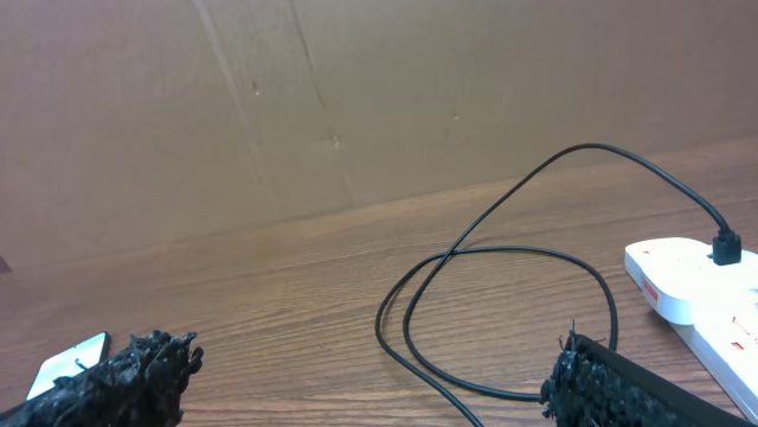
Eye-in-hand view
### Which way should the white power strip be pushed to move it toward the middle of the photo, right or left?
left

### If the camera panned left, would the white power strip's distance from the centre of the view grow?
yes

